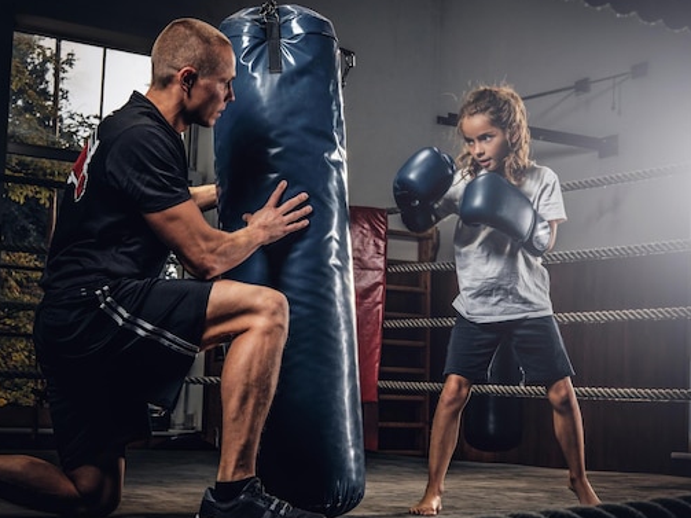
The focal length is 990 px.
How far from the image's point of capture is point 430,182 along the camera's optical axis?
2.46 meters

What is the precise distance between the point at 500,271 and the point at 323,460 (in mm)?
835

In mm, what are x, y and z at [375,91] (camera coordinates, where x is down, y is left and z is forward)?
(-1066, -193, 6323)

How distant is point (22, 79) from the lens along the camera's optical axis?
5.48 meters

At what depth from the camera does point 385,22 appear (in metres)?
6.42

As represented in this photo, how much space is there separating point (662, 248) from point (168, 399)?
140 cm

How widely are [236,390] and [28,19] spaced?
3.99 metres

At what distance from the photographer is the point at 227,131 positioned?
6.28 ft

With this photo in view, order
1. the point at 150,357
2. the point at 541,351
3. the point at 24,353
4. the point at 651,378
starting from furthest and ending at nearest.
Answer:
the point at 24,353 → the point at 651,378 → the point at 541,351 → the point at 150,357

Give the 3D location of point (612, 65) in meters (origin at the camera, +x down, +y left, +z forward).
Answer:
(-1.06, -1.46, 5.40)

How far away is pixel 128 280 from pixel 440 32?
527 centimetres

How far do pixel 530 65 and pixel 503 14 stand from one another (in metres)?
0.45

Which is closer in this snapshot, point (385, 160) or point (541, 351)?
point (541, 351)

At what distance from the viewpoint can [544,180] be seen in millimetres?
2549

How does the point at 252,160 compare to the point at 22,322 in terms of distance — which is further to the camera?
the point at 22,322

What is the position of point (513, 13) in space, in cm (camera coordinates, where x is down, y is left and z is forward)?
(-152, -103, 610)

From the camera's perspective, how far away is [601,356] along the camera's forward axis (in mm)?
5210

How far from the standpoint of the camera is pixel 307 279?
71.8 inches

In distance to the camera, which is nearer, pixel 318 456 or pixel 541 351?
pixel 318 456

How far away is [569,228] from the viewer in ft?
18.0

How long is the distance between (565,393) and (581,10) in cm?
381

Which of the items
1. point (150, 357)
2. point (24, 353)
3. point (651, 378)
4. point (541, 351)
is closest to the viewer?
point (150, 357)

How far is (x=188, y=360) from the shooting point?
1.76 meters
